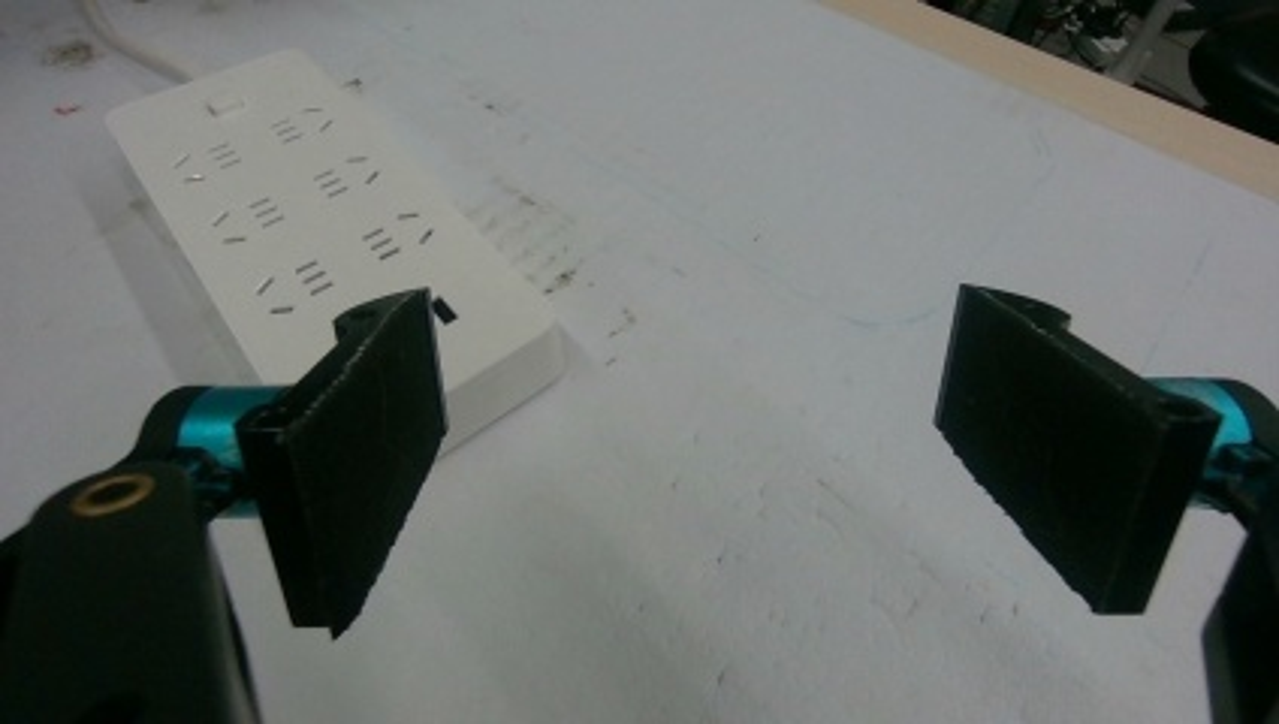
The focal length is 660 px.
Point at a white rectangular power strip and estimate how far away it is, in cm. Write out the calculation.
Position in the image: (318, 224)
Edge pixels: (237, 334), (419, 167)
Size in the image = √((419 - 237)² + (334 - 167)²) = 247 px
Real size ≈ 9.1 cm
Depth = focal length · real size / size in the image = 660 · 9.1 / 247 = 24.3 cm
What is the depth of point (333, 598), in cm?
7.6
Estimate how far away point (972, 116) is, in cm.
32.9
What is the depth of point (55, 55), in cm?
34.8
